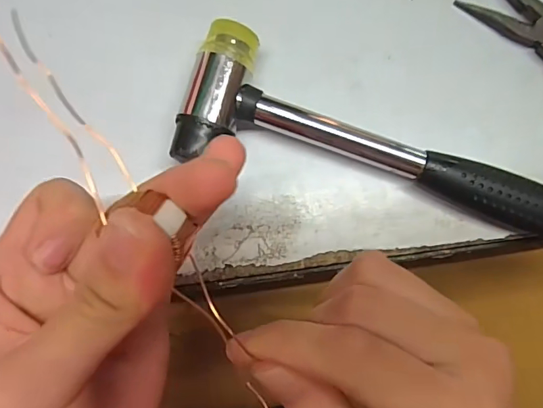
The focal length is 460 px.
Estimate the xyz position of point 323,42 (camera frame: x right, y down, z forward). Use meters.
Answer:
(0.025, -0.074, 0.214)

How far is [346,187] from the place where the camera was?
0.681ft

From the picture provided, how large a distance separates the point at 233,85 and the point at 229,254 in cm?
7.2

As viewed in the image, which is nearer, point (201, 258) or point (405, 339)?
point (405, 339)

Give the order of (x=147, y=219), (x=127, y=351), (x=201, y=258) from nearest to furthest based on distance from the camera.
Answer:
(x=147, y=219) → (x=127, y=351) → (x=201, y=258)

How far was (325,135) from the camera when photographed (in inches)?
7.77

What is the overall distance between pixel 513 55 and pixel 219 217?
15.9 centimetres

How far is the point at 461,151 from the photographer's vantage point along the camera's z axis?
8.33 inches

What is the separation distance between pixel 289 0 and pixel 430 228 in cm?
12.3

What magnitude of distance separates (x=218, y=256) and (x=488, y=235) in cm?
12.6

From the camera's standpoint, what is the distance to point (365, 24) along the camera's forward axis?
21.6 cm

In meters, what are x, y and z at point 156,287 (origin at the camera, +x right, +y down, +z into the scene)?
(-0.029, 0.022, 0.119)

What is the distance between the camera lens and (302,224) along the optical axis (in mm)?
206

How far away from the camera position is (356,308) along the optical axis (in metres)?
0.13

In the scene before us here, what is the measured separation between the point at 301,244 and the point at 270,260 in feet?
0.05

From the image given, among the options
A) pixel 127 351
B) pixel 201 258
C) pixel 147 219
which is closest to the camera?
pixel 147 219

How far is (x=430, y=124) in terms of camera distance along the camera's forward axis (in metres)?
0.21

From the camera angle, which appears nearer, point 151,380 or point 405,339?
point 405,339

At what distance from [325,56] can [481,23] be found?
0.08 m

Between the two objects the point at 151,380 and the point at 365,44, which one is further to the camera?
the point at 365,44

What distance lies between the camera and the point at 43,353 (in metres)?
0.11

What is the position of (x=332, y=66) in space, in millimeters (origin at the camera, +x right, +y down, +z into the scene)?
(29, -62, 212)

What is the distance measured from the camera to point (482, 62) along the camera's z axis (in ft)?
0.71
